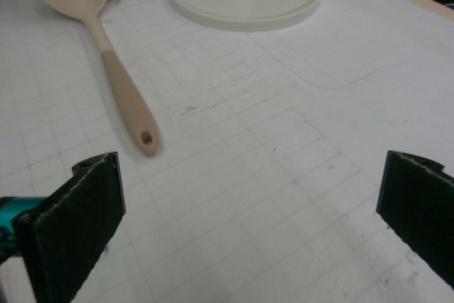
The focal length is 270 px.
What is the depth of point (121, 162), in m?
0.211
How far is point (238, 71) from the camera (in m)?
0.277
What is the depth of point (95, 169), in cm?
7.5
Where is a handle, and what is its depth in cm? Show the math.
Location: (136, 115)
Opposite edges: (117, 108), (142, 95)
Span in the image = sqrt((142 - 117)^2 + (108 - 95)^2) = 28 px
True span ≈ 2.3 cm
Depth = focal length * true span / span in the image = 270 * 2.3 / 28 = 22.2 cm
